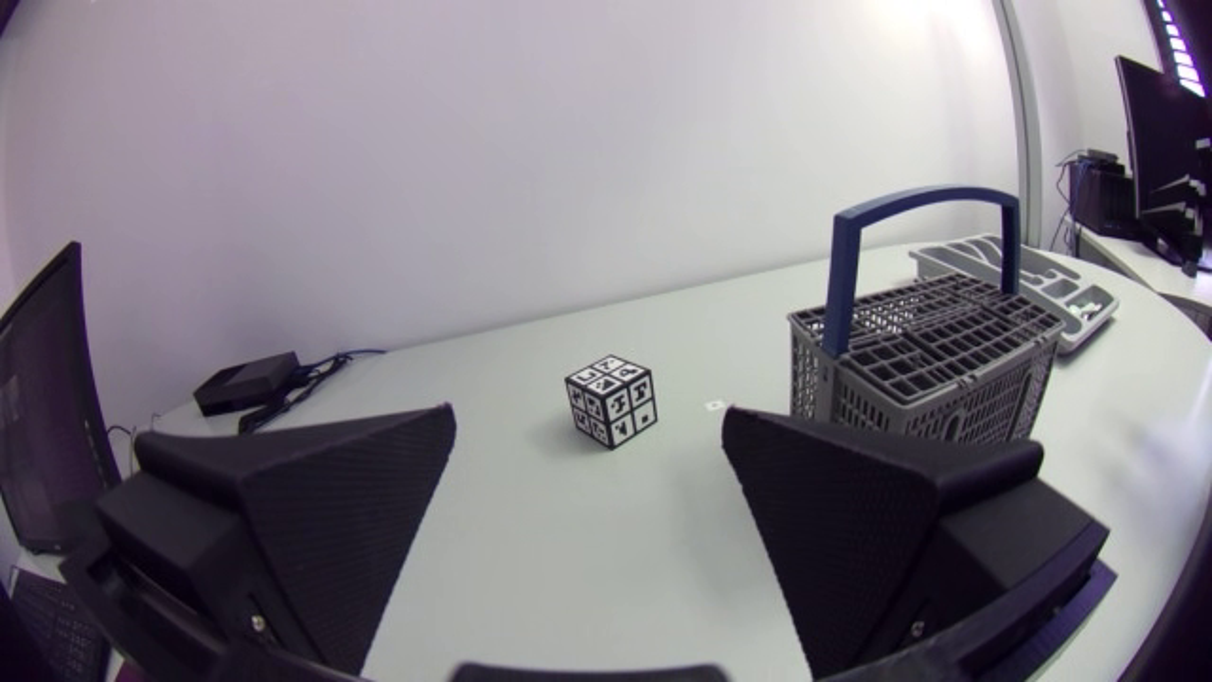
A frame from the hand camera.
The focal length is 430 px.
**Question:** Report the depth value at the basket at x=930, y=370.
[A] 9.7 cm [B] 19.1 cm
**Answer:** B

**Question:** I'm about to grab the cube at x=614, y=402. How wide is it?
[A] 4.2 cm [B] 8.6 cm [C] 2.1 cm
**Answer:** B

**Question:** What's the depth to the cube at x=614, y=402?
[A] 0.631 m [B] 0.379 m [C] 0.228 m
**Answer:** B

